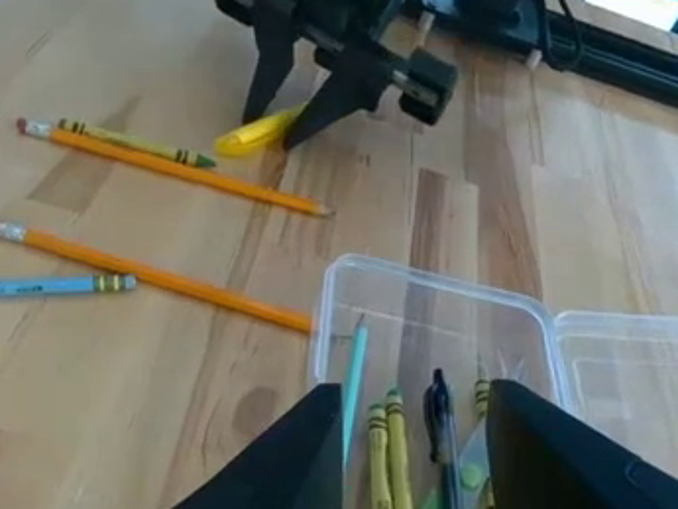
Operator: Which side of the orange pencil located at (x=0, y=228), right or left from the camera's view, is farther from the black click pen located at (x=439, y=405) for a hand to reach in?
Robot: Left
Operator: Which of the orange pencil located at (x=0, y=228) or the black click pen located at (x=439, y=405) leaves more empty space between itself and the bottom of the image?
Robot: The orange pencil
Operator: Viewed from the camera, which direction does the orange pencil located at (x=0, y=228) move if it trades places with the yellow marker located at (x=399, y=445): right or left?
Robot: Right
